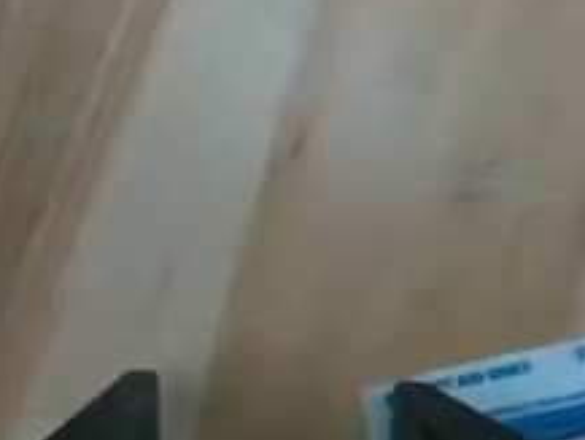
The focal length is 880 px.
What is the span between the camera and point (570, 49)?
0.117 metres

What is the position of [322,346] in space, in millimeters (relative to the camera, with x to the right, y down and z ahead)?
(4, 17, 115)

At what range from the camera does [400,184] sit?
11.5 centimetres

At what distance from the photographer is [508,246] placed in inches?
4.60

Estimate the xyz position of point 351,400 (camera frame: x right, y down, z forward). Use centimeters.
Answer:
(0.8, 2.4, 11.5)

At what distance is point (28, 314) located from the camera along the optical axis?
0.364 feet

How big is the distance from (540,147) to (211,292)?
4.7 cm

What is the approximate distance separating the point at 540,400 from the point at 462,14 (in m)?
0.051

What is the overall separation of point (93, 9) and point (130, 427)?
5.5cm

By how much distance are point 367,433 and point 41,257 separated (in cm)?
4.9

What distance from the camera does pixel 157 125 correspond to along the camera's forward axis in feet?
0.369

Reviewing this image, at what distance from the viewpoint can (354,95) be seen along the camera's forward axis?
11.5cm

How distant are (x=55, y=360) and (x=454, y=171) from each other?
0.057m

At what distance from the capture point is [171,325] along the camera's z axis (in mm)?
113

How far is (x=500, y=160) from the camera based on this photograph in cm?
11.7

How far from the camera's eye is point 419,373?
0.380ft

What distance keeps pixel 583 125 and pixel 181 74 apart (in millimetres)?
52

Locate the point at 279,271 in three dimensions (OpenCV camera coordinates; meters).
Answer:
(-0.002, 0.007, 0.114)
